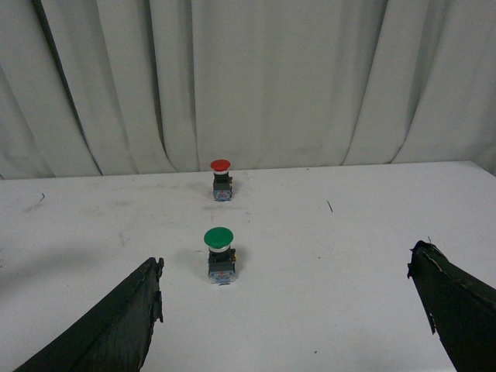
From the tips of the fingers, how far forward along the approach axis is the green-capped button at (x=218, y=238)?
1. 24.0 cm
2. 16.0 cm
1.
Which way is the green-capped button at (x=218, y=238) from the gripper, left or right?
1. left
2. right
1.
